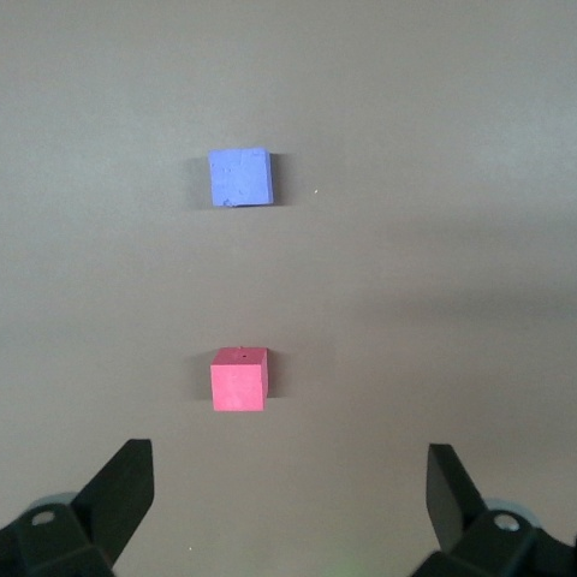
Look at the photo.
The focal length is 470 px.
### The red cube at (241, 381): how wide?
0.068 m

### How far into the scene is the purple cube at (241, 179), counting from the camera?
0.502 m

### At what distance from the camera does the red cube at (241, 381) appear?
0.550 m

